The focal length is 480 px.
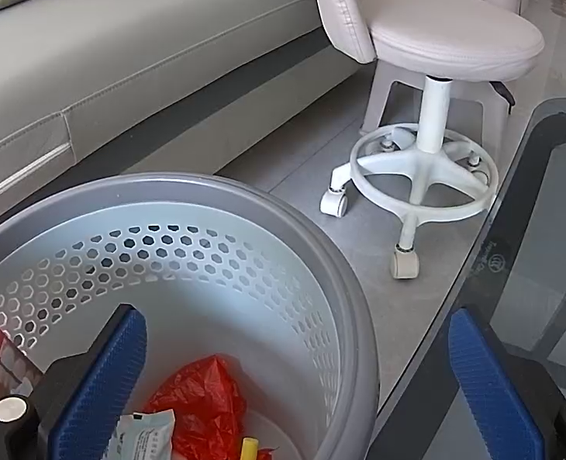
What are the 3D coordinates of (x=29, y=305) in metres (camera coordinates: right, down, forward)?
(-0.180, 0.056, 0.302)

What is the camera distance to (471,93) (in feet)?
3.12

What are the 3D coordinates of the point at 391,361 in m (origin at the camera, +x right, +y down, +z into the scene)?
(0.163, 0.202, 0.696)

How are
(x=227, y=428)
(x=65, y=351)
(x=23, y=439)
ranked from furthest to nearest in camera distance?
(x=227, y=428), (x=65, y=351), (x=23, y=439)

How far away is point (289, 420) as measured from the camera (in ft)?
1.32

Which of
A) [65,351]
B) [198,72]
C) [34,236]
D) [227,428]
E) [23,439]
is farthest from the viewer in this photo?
[198,72]

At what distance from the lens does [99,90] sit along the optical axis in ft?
1.69

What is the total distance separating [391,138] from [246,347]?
26.68 inches

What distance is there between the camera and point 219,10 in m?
0.63

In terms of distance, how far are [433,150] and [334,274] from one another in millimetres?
663

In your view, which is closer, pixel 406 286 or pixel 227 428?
pixel 227 428

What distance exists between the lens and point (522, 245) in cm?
29.0

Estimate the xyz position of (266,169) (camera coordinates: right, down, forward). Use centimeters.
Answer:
(-3.7, -13.2, 104.3)

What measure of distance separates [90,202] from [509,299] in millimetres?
272

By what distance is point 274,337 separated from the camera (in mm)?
340

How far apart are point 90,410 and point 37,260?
0.840 feet

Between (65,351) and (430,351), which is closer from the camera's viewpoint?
(430,351)

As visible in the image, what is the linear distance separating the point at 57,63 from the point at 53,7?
0.33 m

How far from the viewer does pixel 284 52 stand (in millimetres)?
839

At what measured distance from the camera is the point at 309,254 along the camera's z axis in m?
0.25

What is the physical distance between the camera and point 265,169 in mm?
1042

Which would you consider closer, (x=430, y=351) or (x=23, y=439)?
(x=23, y=439)

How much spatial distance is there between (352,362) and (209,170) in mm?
653
